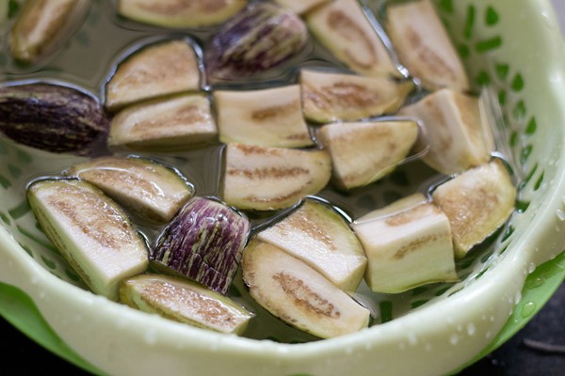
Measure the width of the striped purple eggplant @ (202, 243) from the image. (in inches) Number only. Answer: 1.5
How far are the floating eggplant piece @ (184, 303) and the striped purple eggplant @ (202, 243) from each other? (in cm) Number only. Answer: 2.6
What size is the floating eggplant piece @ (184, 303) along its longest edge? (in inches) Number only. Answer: 2.0
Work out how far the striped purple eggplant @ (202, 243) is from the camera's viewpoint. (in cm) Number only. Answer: 43.6
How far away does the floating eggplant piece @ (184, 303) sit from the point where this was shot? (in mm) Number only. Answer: 423
